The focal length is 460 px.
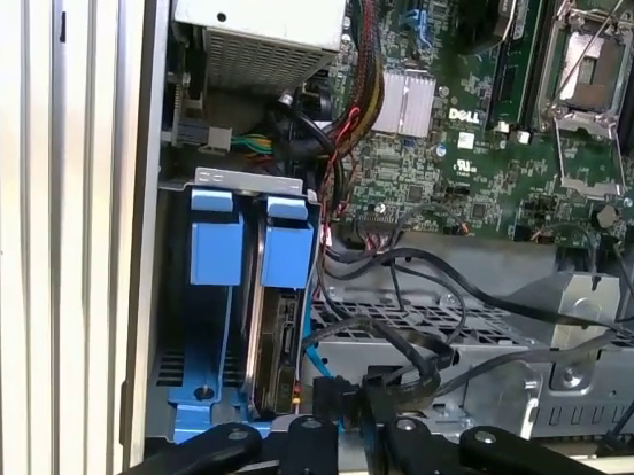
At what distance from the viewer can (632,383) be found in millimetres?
333

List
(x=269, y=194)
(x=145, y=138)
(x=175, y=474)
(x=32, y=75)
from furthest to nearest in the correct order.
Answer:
(x=32, y=75), (x=269, y=194), (x=145, y=138), (x=175, y=474)

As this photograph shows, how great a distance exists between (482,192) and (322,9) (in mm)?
239

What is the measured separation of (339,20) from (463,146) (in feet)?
0.680

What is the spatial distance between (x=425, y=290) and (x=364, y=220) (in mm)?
91

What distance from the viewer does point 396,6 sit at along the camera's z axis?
1.072 feet

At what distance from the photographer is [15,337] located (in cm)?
31.6

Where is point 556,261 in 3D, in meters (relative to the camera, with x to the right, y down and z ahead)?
(0.217, 0.022, 0.412)

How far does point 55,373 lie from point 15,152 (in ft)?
0.525

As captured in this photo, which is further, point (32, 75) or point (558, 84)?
point (558, 84)

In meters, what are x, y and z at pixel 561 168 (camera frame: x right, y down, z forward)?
(0.189, -0.054, 0.355)

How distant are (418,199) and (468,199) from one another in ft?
0.143

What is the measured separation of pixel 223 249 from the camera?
0.619 ft

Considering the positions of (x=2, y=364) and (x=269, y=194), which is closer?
(x=269, y=194)

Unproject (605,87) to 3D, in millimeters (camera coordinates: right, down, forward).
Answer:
(237, -123, 377)

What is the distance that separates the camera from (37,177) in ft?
1.013

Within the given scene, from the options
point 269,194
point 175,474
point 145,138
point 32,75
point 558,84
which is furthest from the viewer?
point 558,84

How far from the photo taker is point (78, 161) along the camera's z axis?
0.315 meters

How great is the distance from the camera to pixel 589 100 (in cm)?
37.5

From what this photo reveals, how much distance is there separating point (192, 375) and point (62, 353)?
14.4 centimetres

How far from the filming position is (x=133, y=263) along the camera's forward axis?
17.2 centimetres

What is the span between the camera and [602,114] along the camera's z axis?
14.90 inches

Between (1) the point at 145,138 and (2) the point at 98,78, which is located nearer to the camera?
(1) the point at 145,138
